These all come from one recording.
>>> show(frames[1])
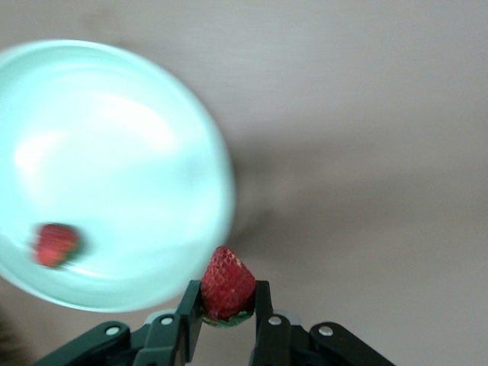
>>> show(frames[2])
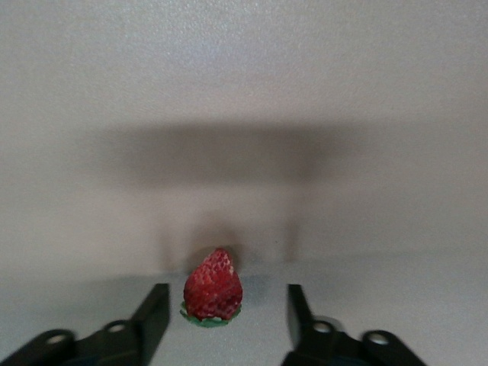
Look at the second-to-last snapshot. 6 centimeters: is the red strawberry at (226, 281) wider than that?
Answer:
No.
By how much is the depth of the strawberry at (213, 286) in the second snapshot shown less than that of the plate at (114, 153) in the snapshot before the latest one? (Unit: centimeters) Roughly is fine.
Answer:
8 centimeters.
